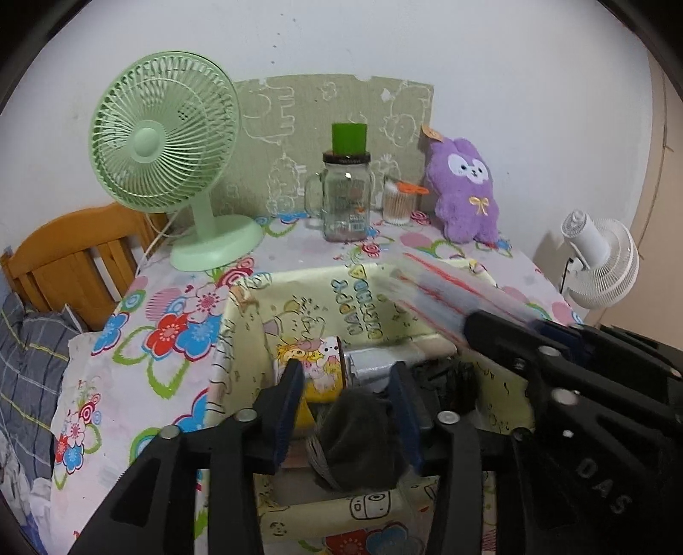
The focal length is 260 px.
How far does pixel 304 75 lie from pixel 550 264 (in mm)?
904

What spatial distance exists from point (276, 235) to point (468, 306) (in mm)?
380

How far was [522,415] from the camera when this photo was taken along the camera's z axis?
136mm

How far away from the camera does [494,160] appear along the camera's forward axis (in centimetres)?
47.1

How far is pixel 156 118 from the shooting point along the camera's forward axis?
0.175 m

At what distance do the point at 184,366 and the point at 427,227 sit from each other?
45.2 cm

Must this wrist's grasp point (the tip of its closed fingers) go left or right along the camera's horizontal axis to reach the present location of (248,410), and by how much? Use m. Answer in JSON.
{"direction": "left", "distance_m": 0.032}

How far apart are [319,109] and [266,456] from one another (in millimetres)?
505

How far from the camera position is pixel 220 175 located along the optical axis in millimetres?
277

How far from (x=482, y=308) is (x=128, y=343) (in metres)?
0.363

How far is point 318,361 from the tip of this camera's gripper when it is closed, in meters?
0.064

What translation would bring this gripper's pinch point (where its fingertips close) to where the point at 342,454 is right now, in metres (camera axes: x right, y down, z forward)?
(0.000, 0.052, -0.003)

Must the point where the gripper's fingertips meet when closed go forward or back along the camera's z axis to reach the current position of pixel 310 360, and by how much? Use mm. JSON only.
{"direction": "forward", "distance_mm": 60}

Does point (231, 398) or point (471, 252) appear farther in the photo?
point (471, 252)

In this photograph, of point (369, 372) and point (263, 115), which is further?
point (263, 115)

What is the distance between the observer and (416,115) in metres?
0.406

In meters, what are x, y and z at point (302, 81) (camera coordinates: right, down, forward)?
(-0.074, -0.386, 0.345)

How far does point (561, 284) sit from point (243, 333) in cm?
77.5

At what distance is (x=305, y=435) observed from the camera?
0.523 feet

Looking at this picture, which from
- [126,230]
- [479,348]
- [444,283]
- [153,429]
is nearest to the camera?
[479,348]

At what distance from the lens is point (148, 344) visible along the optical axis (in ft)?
0.802

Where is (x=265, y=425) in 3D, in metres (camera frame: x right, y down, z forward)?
(-0.025, 0.040, 0.073)

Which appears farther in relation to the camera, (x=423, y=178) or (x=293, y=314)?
(x=423, y=178)

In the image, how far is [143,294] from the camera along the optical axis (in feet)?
1.025

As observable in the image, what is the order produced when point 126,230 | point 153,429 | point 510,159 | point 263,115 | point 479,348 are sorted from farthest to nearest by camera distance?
point 510,159, point 126,230, point 263,115, point 153,429, point 479,348

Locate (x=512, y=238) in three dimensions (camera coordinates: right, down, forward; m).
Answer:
(0.473, -0.170, 0.615)

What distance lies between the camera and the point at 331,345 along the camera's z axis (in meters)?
0.203
